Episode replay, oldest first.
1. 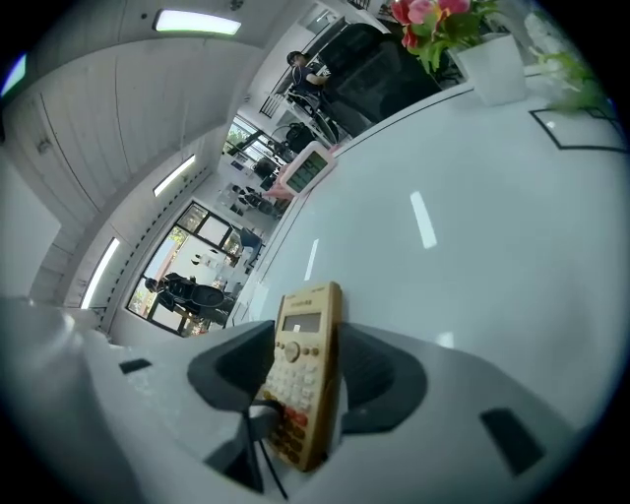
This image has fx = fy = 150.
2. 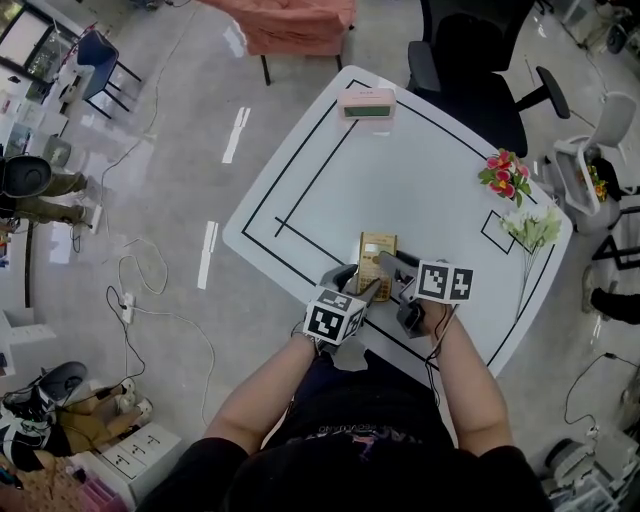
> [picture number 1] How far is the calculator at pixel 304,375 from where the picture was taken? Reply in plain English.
In camera coordinates, the calculator at pixel 304,375 has a depth of 92 millimetres.
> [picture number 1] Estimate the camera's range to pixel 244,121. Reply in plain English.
The camera is separated from pixel 244,121 by 3508 millimetres.
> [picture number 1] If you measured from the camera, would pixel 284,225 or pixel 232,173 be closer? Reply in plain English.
The nearer to the camera, of pixel 284,225 and pixel 232,173, is pixel 284,225.
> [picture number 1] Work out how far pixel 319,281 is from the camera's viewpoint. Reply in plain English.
As far as I can tell, pixel 319,281 is 165 millimetres from the camera.
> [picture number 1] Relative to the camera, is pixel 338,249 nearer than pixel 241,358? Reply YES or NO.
NO
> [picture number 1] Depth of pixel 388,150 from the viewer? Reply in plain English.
From where the picture was taken, pixel 388,150 is about 179 millimetres away.
